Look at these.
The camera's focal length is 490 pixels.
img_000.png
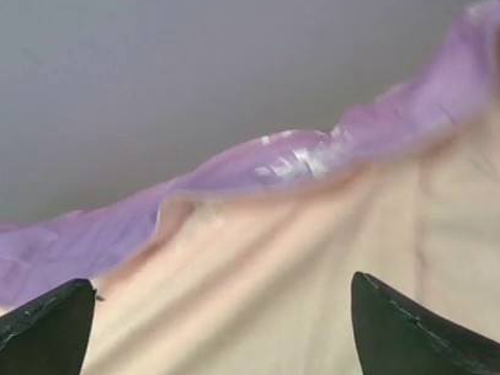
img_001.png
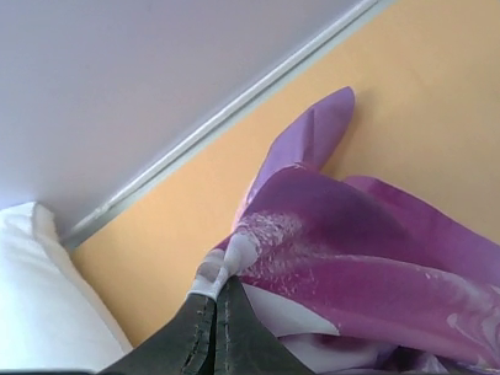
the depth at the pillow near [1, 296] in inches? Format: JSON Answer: {"estimate_in": 18.2}
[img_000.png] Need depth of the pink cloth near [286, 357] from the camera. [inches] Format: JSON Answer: {"estimate_in": 13.6}
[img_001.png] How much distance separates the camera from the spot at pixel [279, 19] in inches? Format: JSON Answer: {"estimate_in": 20.9}
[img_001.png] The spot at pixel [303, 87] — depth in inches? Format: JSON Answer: {"estimate_in": 21.8}
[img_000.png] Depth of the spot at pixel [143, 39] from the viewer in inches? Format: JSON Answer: {"estimate_in": 15.9}
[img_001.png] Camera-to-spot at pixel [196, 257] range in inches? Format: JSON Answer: {"estimate_in": 21.9}
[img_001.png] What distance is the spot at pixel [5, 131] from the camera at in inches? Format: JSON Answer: {"estimate_in": 19.9}
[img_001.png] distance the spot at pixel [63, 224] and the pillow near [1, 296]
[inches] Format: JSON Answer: {"estimate_in": 8.2}
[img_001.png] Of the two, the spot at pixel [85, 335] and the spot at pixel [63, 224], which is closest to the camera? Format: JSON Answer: {"estimate": "spot at pixel [85, 335]"}
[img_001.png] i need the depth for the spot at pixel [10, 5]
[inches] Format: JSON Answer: {"estimate_in": 16.1}
